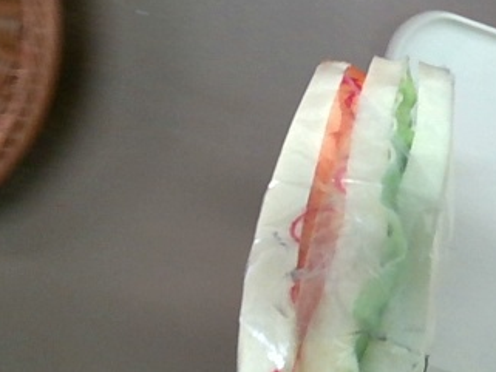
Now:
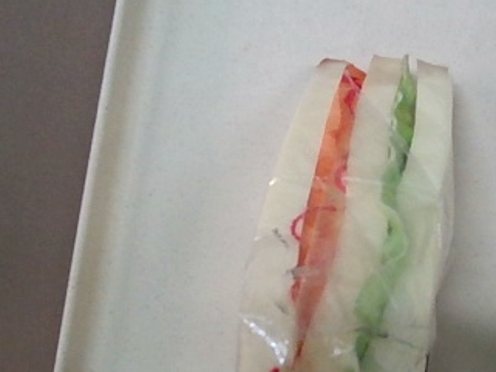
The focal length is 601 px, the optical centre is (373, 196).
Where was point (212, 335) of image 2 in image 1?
hidden
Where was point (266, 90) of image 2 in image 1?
[456, 112]
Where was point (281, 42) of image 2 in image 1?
[468, 87]
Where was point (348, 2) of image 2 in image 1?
out of view
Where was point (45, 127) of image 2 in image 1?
hidden
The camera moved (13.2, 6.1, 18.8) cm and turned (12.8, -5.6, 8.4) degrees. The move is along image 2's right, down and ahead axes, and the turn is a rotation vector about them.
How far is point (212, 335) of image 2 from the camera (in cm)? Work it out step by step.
In image 1: hidden, so can't triangulate
Depth: about 21.7 cm
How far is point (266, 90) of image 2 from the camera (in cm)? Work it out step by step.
In image 1: (456, 112)
Lens distortion: small
With the camera's turn undone = (456, 112) rotated by (-12.8, 5.6, -8.4) degrees = (512, 231)
Shift in x = 512 - 266 = 246 px
Pixels from centre = 512 - 373 = 139 px
Depth = (focal length * move right - pixels from centre * move ahead) / shift = (601 * 13.2 - 139 * 18.8) / 246 = (7933.2 - 2613.2) / 246 = 5320 / 246 = 21.6 cm
